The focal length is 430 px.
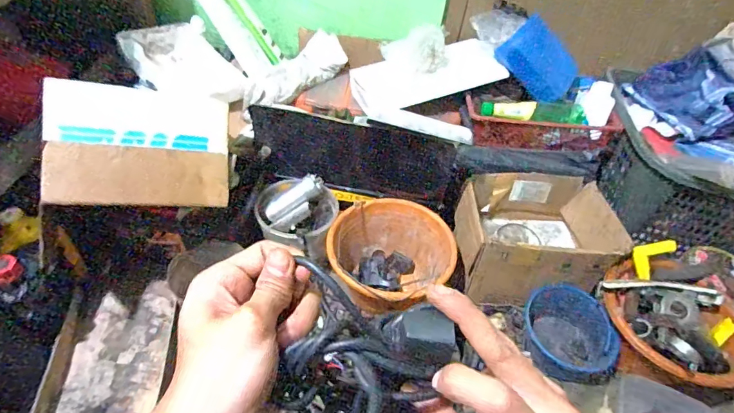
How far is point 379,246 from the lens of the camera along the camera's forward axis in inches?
39.28

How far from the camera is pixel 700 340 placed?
75.6 cm

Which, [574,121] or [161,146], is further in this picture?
[574,121]

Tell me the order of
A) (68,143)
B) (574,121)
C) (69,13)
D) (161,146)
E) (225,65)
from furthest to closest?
(225,65) > (574,121) > (69,13) > (161,146) > (68,143)

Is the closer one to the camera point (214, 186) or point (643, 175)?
point (214, 186)

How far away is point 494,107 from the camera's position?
3.126 ft

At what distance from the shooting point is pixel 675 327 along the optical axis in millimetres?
780

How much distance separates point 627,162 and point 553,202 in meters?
0.174

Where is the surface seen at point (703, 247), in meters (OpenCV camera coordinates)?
(0.732, 0.090, 0.935)

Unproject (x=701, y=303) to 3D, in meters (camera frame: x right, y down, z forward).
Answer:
(0.629, 0.184, 0.809)

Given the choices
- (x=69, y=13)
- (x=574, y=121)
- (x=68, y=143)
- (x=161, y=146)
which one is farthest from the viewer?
(x=574, y=121)

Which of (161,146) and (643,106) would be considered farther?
(643,106)

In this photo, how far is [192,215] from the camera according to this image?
34.16 inches

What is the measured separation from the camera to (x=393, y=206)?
0.952 meters

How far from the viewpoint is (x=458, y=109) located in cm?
100.3

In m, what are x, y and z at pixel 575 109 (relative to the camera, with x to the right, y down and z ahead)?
(0.473, -0.219, 0.972)

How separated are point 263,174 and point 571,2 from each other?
82.6 cm

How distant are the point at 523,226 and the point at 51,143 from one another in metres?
0.956

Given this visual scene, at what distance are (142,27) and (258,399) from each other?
1.062 metres

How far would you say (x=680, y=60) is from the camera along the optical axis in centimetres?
101.3

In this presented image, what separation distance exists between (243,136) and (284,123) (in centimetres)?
10.2

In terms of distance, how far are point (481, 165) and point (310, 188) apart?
0.387 m

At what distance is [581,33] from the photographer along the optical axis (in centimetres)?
104.1
